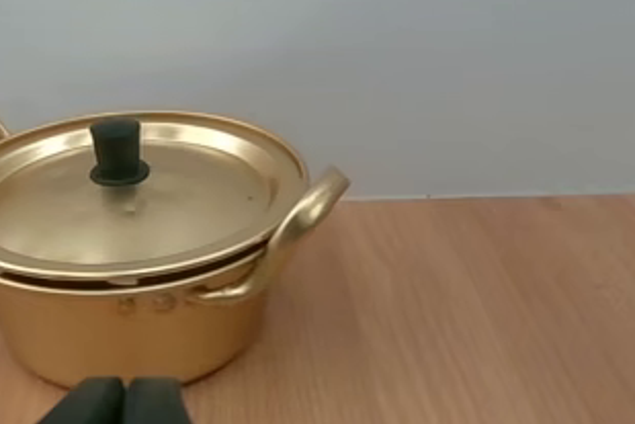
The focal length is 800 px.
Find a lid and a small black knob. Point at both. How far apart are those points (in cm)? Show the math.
Lid: pixel (99, 199), depth ≈ 34.9 cm
Small black knob: pixel (115, 138), depth ≈ 35.2 cm
Gap across the image ≈ 2.8 cm
Depth gap = 35.2 − 34.9 = 0.3 cm
Straight-line distance = √(gap across the image² + depth gap²) = √(2.8² + 0.3²) = 2.8 cm
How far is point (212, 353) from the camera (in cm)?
34.8
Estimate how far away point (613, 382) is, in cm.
34.3
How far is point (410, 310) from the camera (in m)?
0.398
